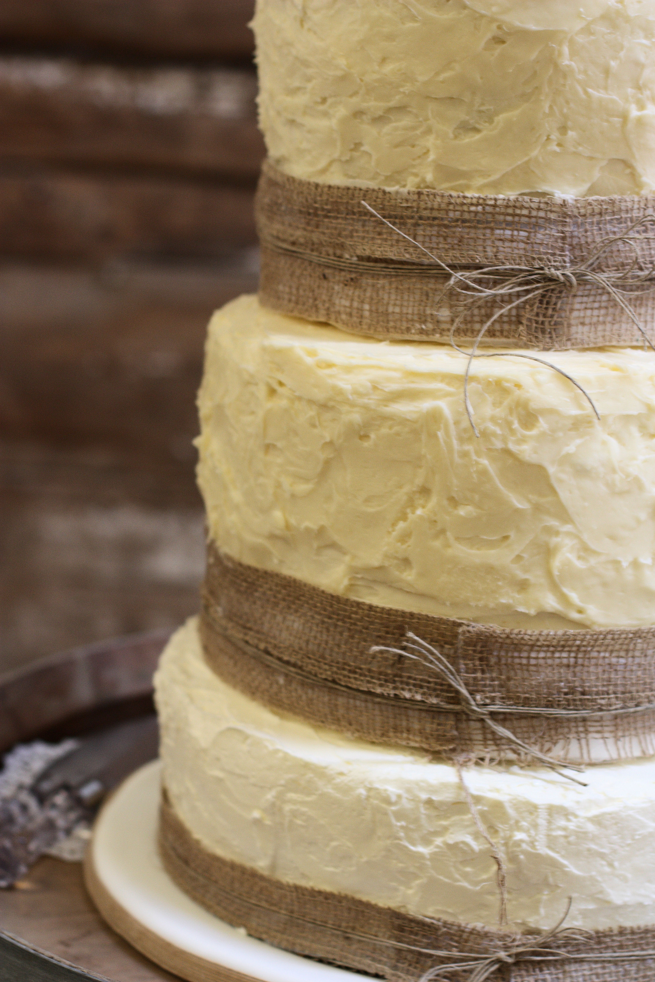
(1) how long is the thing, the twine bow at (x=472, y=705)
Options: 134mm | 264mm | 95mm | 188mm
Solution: 95mm
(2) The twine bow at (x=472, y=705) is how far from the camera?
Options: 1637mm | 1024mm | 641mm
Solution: 641mm
